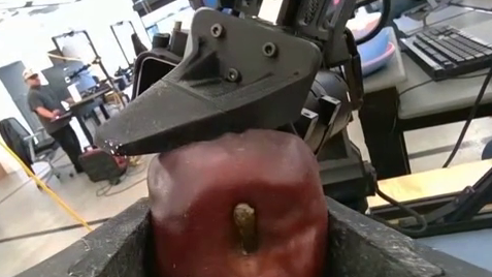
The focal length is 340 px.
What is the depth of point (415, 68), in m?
0.900
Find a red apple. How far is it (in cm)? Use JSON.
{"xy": [237, 217], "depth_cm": 8.1}
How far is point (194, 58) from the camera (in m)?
0.125
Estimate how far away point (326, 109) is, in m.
0.204
